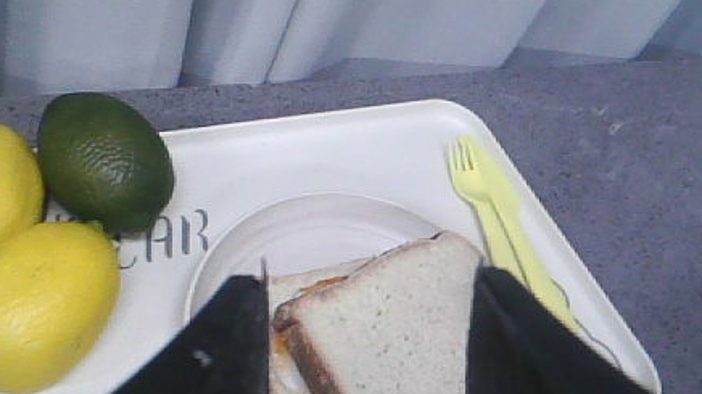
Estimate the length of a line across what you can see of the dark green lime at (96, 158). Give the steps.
Physical span ≈ 7.7 cm
Opposite edges: (39, 130), (172, 196)
Apparent span = √((172 - 39)² + (196 - 130)²) = 148 px
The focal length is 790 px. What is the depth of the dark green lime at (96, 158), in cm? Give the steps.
Depth = focal length × physical span / apparent span = 790 × 7.7 / 148 = 41.1 cm
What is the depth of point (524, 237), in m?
0.551
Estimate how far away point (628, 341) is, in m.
0.507
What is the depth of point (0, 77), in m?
0.500
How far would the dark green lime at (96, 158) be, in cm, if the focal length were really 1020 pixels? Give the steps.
Depth = focal length × physical span / apparent span = 1020 × 7.7 / 148 = 53.1 cm
